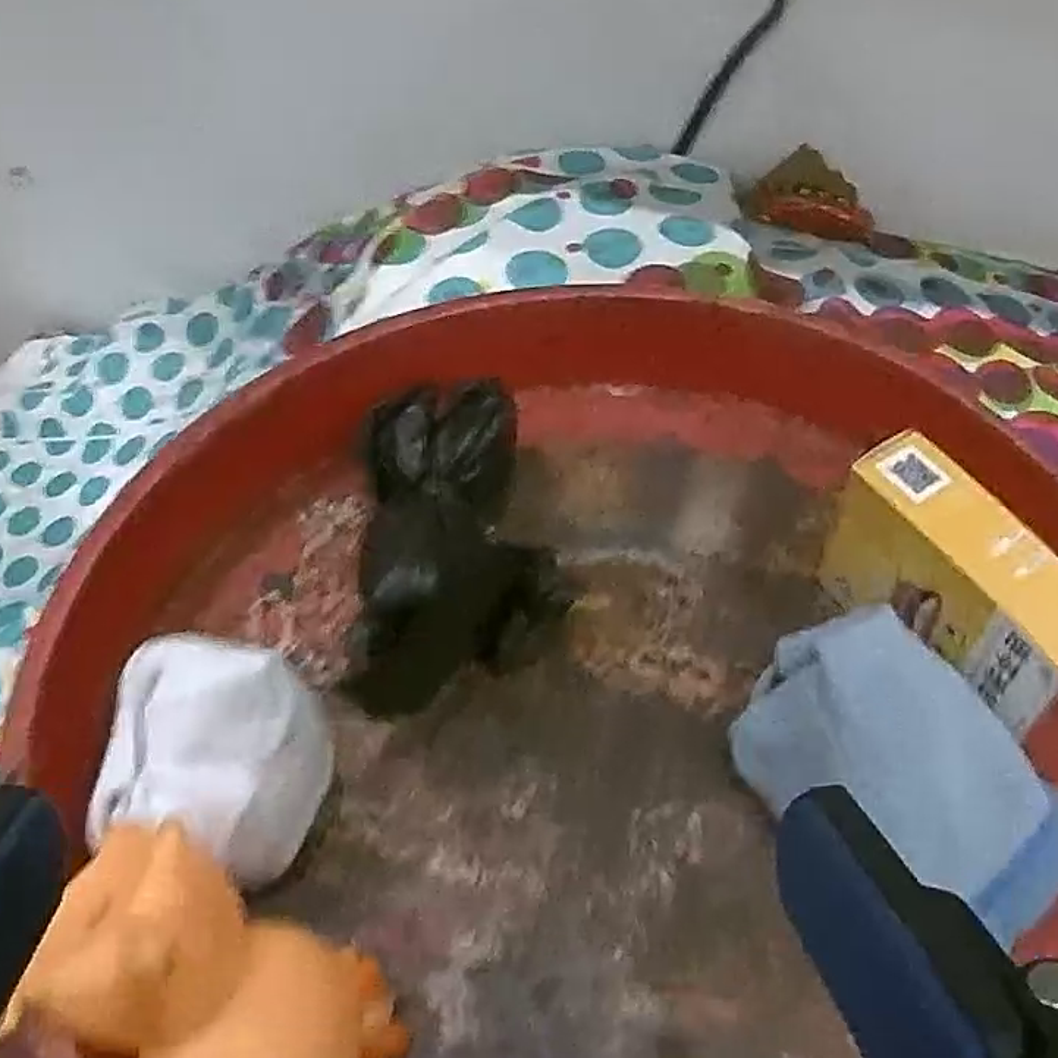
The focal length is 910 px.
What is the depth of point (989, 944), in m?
0.07
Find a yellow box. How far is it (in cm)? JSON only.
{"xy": [925, 540], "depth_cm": 21.1}
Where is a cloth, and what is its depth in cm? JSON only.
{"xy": [216, 746], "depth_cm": 19.7}
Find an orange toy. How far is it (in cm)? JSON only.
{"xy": [248, 1023], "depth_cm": 15.3}
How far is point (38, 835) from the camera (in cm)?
9.7
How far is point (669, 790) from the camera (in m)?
0.23
